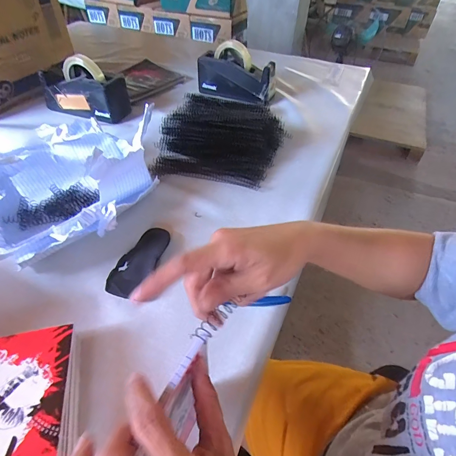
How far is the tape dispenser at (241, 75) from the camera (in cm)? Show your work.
Edge pixels: (197, 71), (275, 71)
Actual size ≈ 20.9 cm
Apparent size = 275 - 197 = 78 px
Focal length ≈ 310 px
Distance from the camera = focal length × actual size / apparent size = 310 × 20.9 / 78 = 83.1 cm
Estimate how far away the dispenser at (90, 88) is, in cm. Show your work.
Edge pixels: (38, 77), (129, 97)
Actual size ≈ 22.0 cm
Apparent size = √((129 - 38)² + (97 - 77)²) = 93 px
Distance from the camera = focal length × actual size / apparent size = 310 × 22.0 / 93 = 73.3 cm
